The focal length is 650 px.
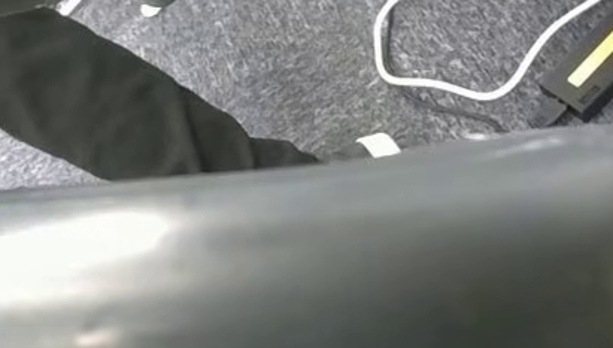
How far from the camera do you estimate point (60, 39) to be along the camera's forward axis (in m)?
0.534

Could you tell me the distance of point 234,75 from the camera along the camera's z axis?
70.5 centimetres

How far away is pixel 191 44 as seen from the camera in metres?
0.752

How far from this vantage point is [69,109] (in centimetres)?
52.8

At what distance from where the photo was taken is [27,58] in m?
0.517

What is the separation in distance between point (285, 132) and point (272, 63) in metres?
0.085

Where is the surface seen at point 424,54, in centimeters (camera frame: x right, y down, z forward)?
(10.6, -10.9, 60.3)

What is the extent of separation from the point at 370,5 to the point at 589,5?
7.98 inches

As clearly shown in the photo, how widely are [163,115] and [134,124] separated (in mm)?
25

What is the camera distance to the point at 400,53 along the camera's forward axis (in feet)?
2.019

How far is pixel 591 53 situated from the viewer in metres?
0.510

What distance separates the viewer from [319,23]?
675mm

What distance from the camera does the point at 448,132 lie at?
56.9cm

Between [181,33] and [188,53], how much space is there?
0.033m

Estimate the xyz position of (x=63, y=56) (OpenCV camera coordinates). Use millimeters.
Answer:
(-206, -100, 529)

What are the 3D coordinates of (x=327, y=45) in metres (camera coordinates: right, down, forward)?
(0.019, -0.130, 0.660)
